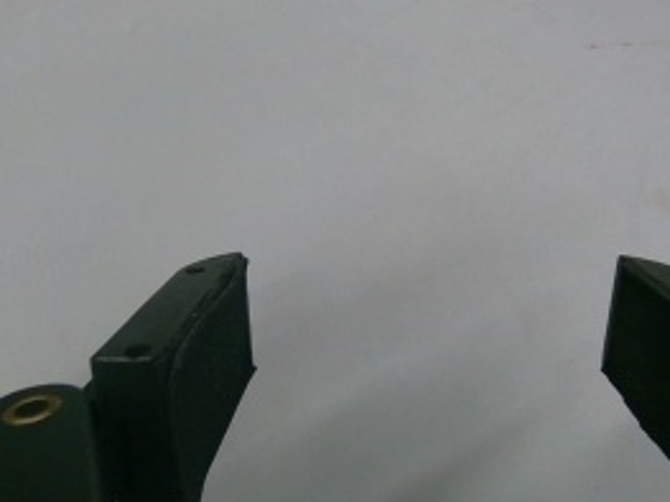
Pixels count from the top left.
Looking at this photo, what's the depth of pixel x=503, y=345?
Depth: 138 mm.
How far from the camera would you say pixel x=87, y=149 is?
It's about 170 mm away.
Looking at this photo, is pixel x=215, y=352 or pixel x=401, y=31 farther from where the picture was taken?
Pixel x=401, y=31, it's more distant.
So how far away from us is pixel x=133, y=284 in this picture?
That's 147 mm.
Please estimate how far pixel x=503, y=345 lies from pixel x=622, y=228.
Best guess: 55 mm.
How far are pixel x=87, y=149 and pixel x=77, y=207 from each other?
approx 21 mm
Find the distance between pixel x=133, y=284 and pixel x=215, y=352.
I get 73 mm.
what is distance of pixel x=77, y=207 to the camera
Somewhere near 159 mm.
